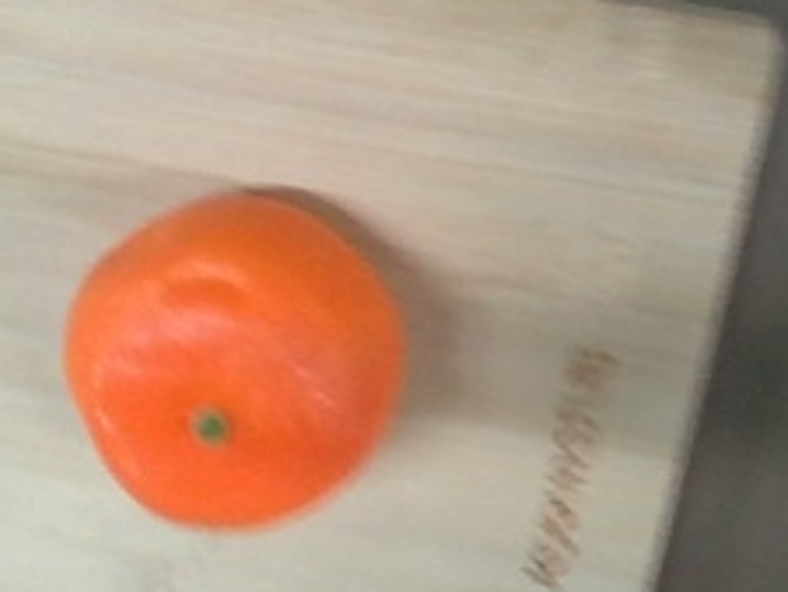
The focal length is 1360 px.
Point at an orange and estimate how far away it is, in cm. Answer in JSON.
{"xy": [229, 338], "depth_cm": 28.4}
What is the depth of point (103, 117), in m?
0.326
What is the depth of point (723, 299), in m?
0.335
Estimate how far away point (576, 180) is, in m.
0.318
